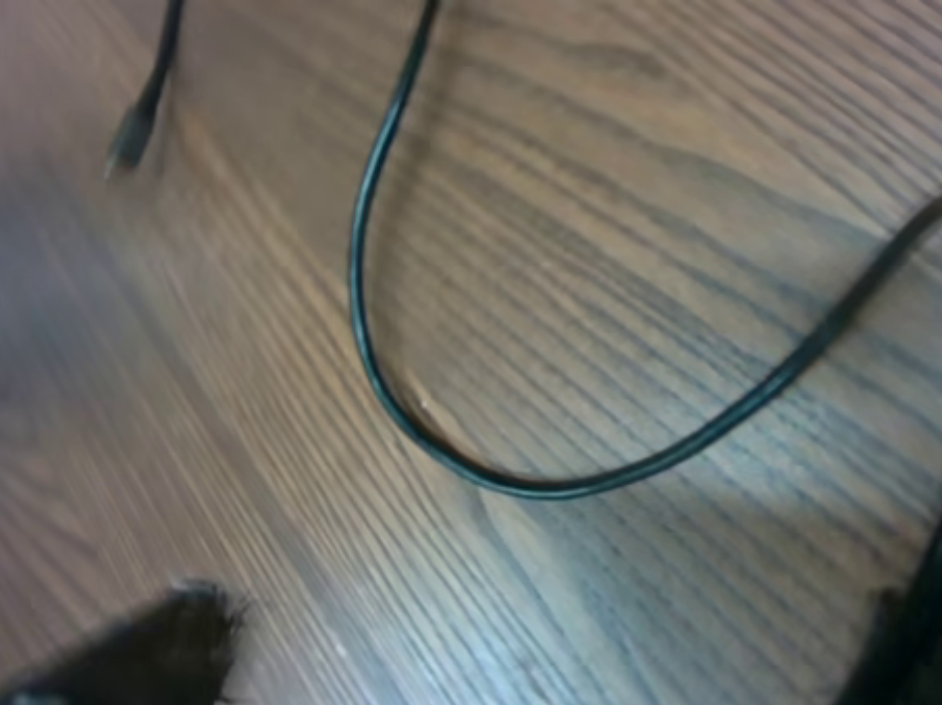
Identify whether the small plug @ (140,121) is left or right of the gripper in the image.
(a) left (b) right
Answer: (a) left
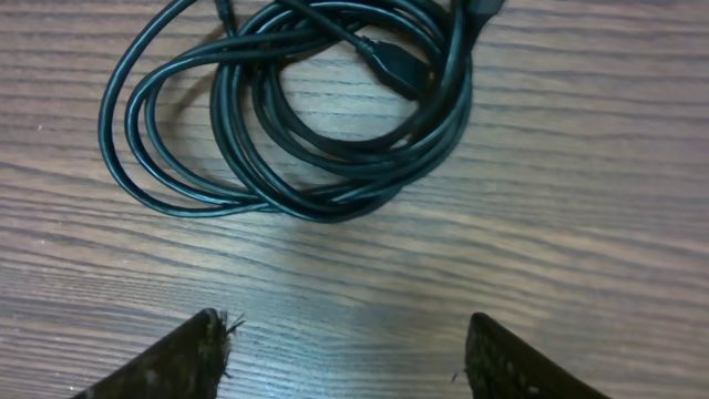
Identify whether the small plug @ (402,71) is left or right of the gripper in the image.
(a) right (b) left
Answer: (a) right
